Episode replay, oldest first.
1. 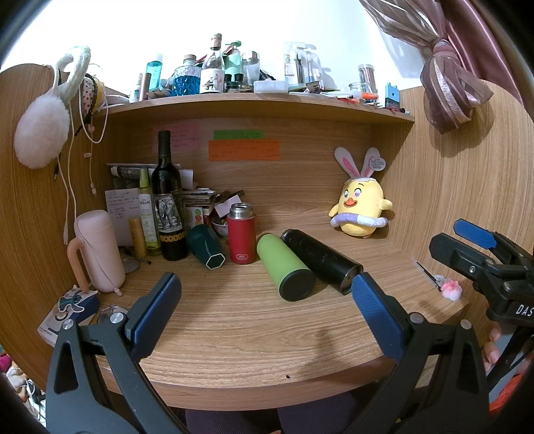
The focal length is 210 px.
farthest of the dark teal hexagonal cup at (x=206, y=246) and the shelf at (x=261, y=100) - the dark teal hexagonal cup
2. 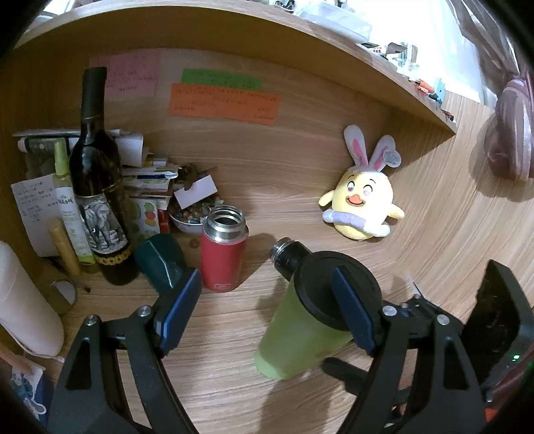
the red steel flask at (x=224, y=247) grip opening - 0.057 m
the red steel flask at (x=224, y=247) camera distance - 0.241 m
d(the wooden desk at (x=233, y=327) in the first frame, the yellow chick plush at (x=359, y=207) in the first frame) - 0.447 m
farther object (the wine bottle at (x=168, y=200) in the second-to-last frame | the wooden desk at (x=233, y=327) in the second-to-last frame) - the wine bottle
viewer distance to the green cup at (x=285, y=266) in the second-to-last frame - 0.338 m
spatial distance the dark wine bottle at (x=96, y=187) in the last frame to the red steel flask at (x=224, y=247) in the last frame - 0.169 m
